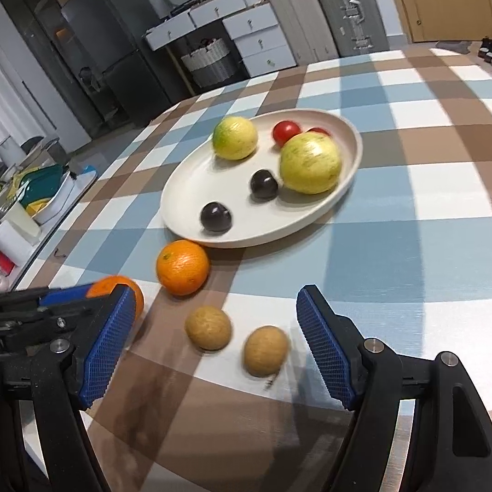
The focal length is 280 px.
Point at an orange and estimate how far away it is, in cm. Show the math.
Pixel: (183, 266)
Edge pixels: (170, 243), (194, 291)
Apparent span = √((194 − 170)² + (291 − 243)²) = 54 px
True span ≈ 3.9 cm
Distance from the camera = focal length × true span ÷ apparent span = 280 × 3.9 ÷ 54 = 20.2 cm
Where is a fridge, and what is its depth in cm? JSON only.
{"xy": [109, 15], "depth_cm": 166.6}
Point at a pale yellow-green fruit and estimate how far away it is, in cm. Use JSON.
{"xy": [309, 158], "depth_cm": 19.3}
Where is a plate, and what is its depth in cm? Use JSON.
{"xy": [201, 179], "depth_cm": 31.7}
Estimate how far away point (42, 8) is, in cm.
180.0
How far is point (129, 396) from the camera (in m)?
0.163
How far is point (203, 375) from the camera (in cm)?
15.6
